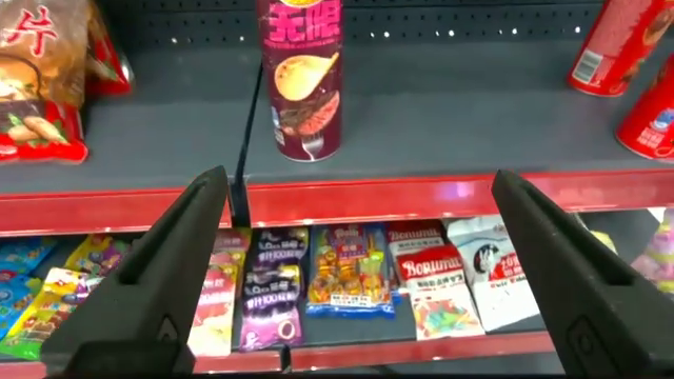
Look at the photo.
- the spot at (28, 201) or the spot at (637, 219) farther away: The spot at (637, 219)
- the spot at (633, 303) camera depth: 7.1 cm
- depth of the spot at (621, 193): 32.1 cm
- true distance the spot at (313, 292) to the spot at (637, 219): 78.3 cm
